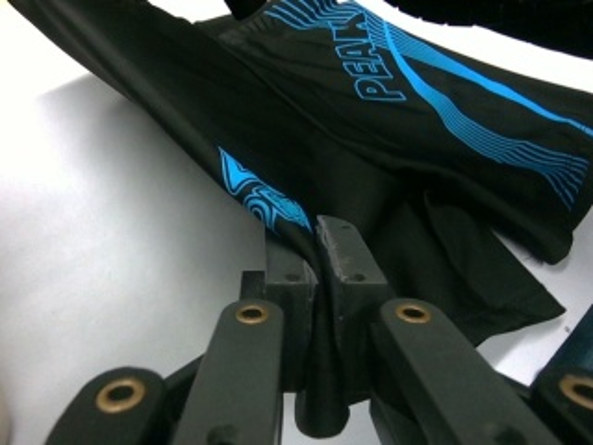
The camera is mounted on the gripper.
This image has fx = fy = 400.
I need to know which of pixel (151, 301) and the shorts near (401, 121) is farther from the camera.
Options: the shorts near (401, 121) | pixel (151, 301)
the shorts near (401, 121)
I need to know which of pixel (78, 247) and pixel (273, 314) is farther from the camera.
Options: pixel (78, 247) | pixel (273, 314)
pixel (78, 247)
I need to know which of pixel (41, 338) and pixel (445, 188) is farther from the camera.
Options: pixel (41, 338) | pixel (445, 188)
pixel (445, 188)
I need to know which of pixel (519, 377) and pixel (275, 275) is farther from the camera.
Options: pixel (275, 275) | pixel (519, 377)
pixel (519, 377)
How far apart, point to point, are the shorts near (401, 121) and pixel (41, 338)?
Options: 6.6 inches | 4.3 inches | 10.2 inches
10.2 inches
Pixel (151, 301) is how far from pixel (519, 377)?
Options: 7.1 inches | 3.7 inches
7.1 inches
